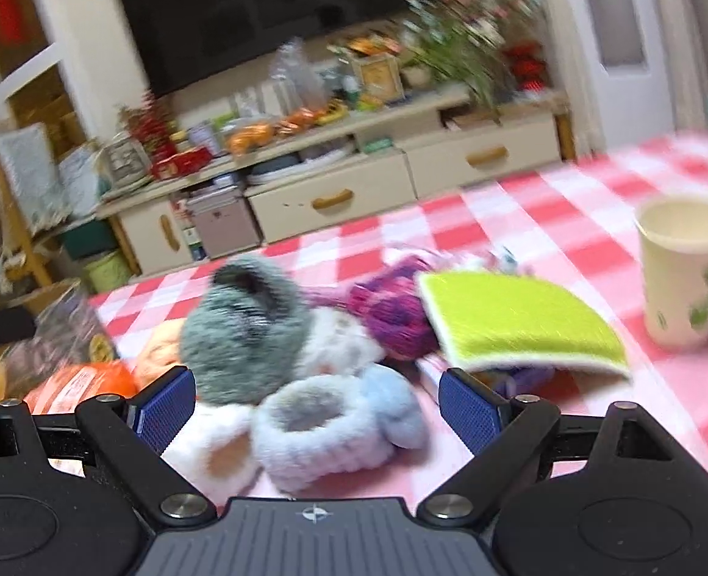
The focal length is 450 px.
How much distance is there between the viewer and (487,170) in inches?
54.30

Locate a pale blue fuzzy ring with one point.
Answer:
[327,428]

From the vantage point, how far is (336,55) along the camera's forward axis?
1.459 meters

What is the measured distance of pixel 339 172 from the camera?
1.389m

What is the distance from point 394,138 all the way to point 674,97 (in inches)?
37.13

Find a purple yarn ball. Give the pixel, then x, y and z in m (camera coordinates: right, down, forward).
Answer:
(394, 315), at (0.025, 0.017, 0.281)

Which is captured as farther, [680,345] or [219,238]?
[219,238]

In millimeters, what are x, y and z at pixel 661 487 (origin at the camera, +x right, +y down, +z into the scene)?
(50, 33, 56)

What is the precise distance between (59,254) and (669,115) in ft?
7.827

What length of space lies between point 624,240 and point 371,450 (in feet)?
0.979

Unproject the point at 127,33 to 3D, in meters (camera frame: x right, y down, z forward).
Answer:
(-0.869, -0.983, 1.401)

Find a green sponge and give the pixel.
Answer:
(519, 327)

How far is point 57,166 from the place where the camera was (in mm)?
1608

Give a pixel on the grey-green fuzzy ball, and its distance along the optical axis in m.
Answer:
[244,333], 0.269 m

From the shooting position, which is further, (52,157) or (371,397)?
(52,157)

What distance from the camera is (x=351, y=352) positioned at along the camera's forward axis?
286 mm

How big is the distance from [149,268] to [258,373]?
1.508 metres

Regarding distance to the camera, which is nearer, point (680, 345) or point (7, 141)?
point (680, 345)

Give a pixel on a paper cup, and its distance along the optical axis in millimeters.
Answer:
(683, 269), 194 millimeters

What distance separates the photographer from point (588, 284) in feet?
1.077

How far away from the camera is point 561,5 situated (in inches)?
42.90

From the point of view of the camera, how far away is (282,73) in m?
1.369
